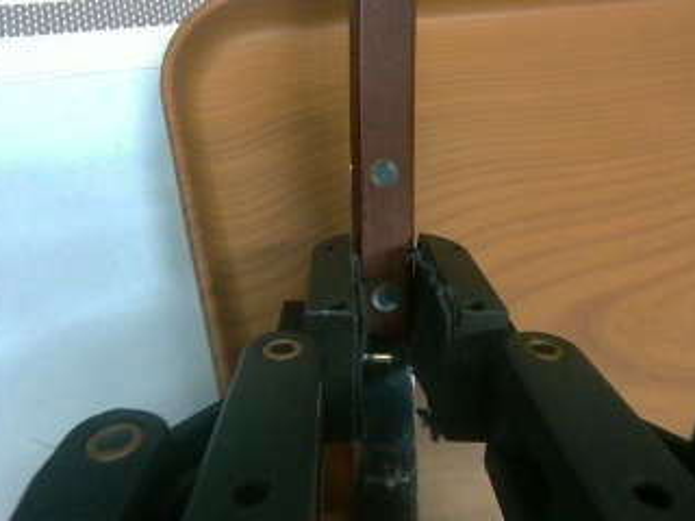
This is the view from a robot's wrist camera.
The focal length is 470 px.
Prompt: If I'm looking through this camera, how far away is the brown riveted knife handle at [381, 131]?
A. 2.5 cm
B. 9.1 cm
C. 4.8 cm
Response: B

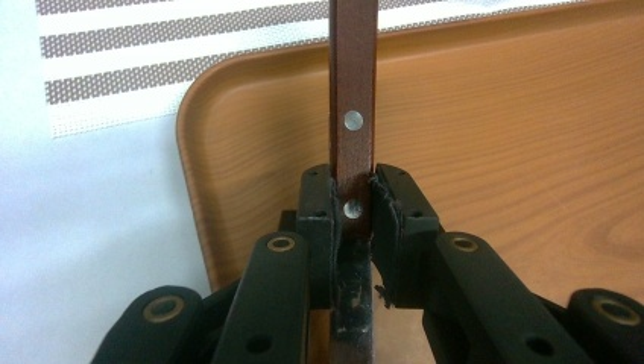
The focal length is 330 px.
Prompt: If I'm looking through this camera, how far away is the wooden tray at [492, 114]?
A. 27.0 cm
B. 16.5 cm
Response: B

